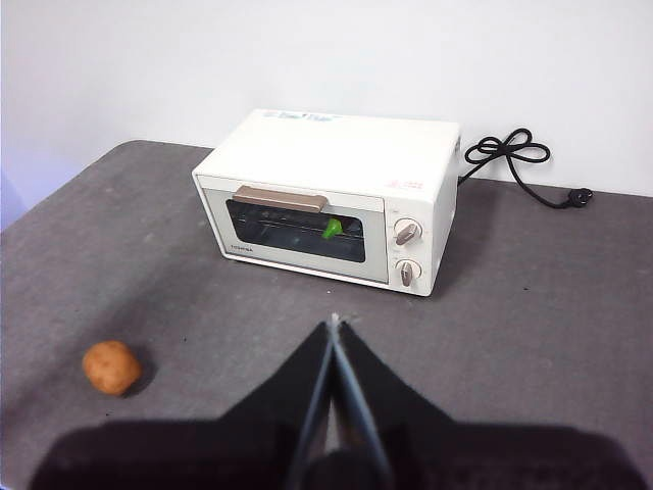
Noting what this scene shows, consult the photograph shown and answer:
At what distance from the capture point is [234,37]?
94.3 cm

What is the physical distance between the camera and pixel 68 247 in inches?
35.06

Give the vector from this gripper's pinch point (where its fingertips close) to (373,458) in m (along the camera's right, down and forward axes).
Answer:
(0.007, 0.010, -0.056)

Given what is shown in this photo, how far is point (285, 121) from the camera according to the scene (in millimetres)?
763

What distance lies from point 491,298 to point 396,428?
0.676 m

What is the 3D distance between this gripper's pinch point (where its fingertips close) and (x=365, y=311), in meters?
0.579

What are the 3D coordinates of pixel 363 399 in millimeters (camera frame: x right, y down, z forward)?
(5, 29, 87)

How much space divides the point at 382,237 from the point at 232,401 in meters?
0.298

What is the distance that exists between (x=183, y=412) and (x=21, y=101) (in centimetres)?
114.3

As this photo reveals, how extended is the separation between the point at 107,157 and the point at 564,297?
41.83 inches

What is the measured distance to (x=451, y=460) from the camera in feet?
0.174

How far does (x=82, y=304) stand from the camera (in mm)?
770

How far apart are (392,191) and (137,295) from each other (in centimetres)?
47.3

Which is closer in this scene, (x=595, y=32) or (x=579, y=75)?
(x=595, y=32)

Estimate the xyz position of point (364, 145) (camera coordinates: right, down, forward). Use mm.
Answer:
(44, -145, 679)

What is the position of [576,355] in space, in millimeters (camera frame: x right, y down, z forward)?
(322, 149, 614)

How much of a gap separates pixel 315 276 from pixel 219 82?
0.534 meters

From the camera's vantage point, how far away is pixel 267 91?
0.997 m

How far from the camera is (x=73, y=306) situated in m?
0.770

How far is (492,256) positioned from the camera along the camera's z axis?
76.9 centimetres

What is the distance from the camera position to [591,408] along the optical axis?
558mm

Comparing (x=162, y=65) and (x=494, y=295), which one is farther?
(x=162, y=65)

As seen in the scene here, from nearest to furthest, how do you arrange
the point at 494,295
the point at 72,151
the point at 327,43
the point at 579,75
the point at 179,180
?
the point at 494,295 → the point at 579,75 → the point at 327,43 → the point at 179,180 → the point at 72,151

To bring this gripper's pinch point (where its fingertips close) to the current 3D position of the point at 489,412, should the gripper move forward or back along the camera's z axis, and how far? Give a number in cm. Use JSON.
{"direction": "forward", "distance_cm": 43.5}

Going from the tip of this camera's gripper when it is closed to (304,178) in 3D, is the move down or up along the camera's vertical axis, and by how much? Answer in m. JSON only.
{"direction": "up", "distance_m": 0.116}

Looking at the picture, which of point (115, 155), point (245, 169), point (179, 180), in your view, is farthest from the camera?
point (115, 155)

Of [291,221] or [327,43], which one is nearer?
[291,221]
